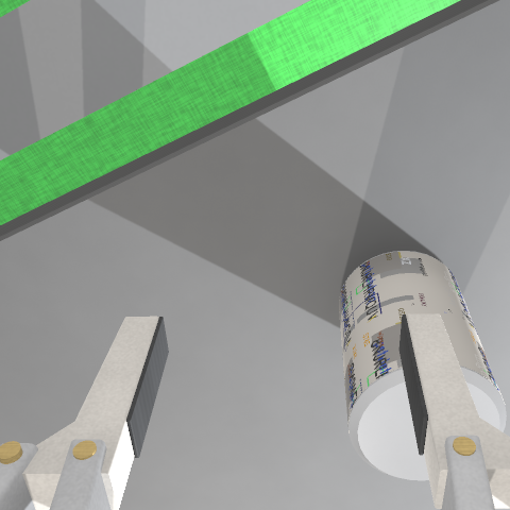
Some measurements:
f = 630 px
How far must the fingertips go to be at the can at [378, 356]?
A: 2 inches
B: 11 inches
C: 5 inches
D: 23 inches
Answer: C
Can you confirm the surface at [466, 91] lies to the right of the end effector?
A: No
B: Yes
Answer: B
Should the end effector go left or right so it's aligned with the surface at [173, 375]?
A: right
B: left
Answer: B
